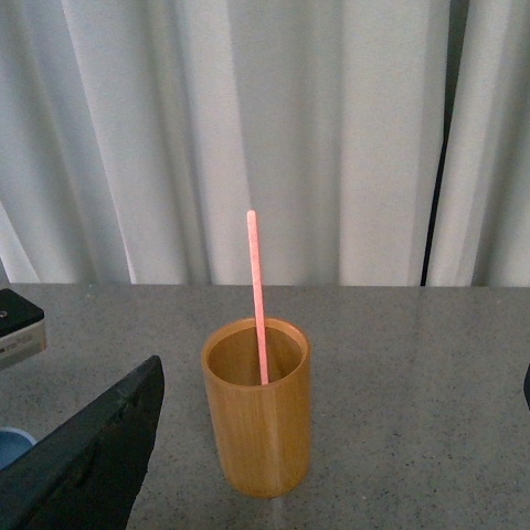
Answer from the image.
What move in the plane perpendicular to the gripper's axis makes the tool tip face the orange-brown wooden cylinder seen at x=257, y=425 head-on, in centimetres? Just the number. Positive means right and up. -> -3.8, -18.2
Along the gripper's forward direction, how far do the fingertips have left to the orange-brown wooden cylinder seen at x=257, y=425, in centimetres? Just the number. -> 13.9
